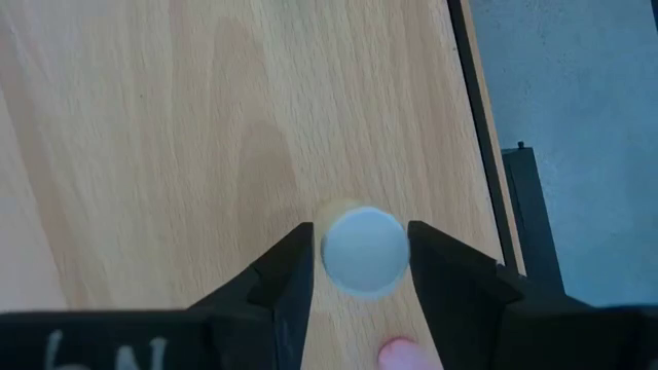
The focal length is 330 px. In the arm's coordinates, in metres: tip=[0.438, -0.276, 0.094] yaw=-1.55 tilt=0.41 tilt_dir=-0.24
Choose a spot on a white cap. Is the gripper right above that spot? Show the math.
White cap: at (364, 239)
Where the gripper would land: (360, 237)
Offset right in the image: about -0.002 m
Offset up in the image: about 0.001 m
Image right, in the arm's axes = (cos(yaw), sin(yaw)) = (cos(-1.55), sin(-1.55)) = (0.021, -1.000)
Image up, in the arm's axes = (-sin(yaw), cos(yaw)) = (1.000, 0.021)
Move = offset right * image right + offset up * image up = -0.002 * (0.021, -1.000) + 0.001 * (1.000, 0.021) = (0.001, 0.002) m
Goal = tip + move = (0.438, -0.276) + (0.001, 0.002) = (0.439, -0.274) m
Distance to move = sqrt(0.001^2 + 0.002^2) = 0.002 m
Lined up (within 0.02 m)? 0.002 < 0.02, so yes
